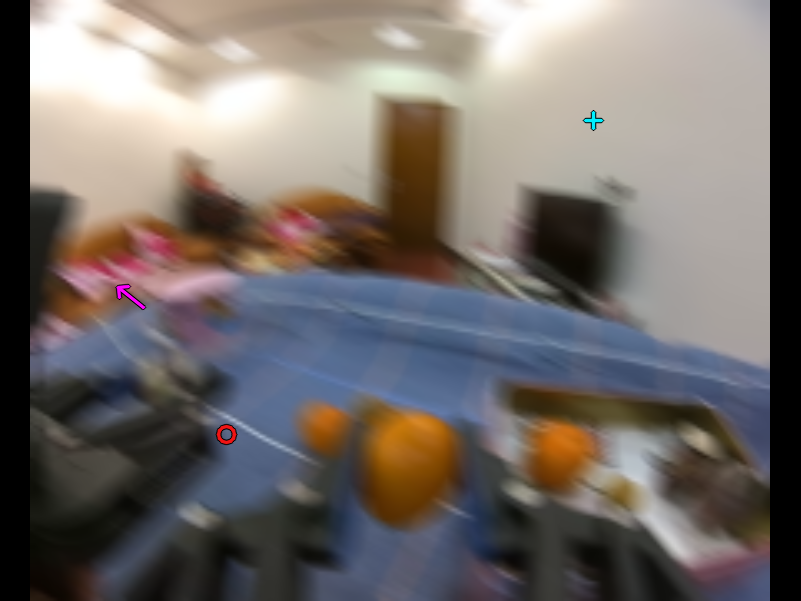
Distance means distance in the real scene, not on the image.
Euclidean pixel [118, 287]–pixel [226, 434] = 2339mm.
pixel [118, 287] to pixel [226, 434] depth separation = 1498mm.
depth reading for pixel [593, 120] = 1441mm.
